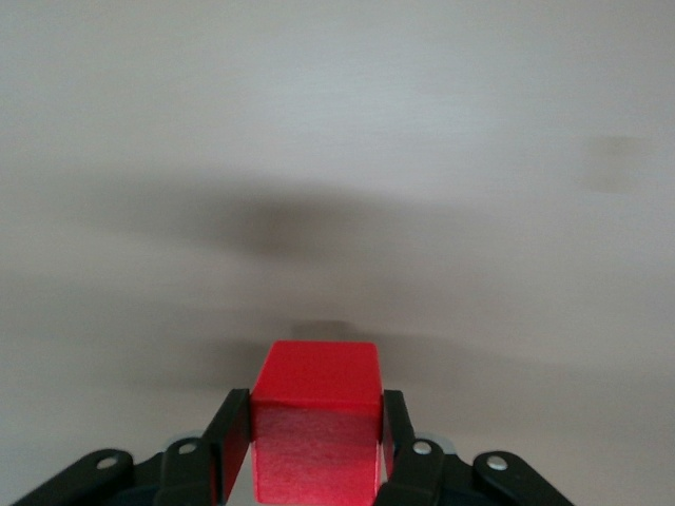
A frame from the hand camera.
is the point at column 39, row 287 more distant from the lens than the point at column 367, row 350
Return a boolean.
true
Give an estimate of the distance between the point at column 554, row 291 and the point at column 367, row 350. (Unit: inches)
approx. 4.6 inches
Tell me how far into the scene the point at column 537, row 428 sits, measured from the camera. (Unit: inches)
approx. 9.8 inches
Depth to the point at column 387, row 248, please. (Unit: inches)
approx. 8.6 inches
Checking: how far is the point at column 640, row 149 from my camera right now? (Unit: inches)
approx. 8.2 inches
How far away does the point at column 554, row 291 sit from the point where this was shot? (Unit: inches)
approx. 8.9 inches
I'd like to know the distance between the point at column 537, row 428 and the point at column 143, row 127. (Unit: inches)
approx. 11.0 inches
